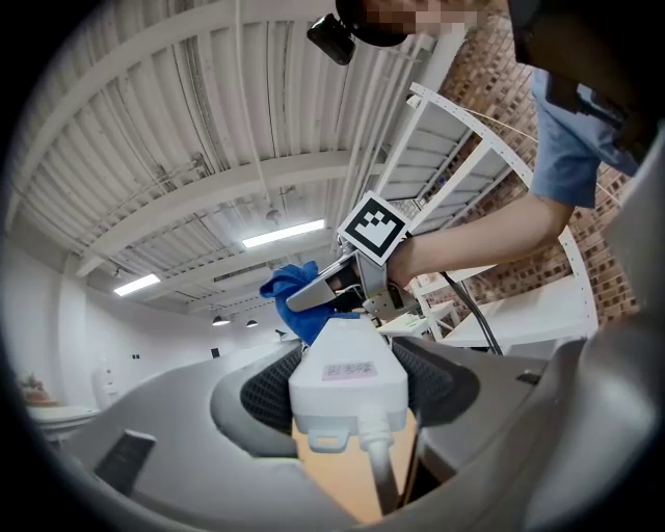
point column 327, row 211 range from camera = 2.867 meters
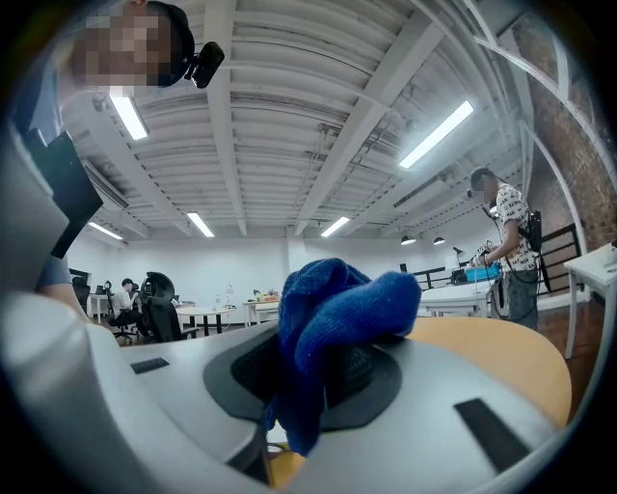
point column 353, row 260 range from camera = 4.428 meters
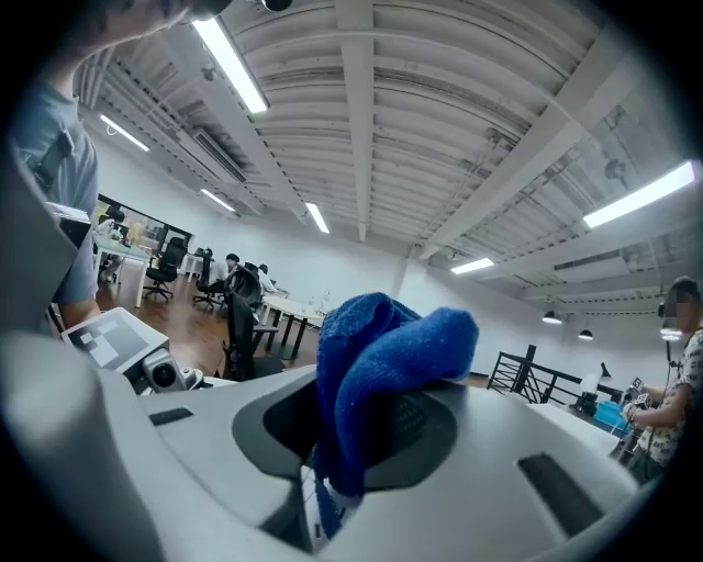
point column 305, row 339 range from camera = 3.003 meters
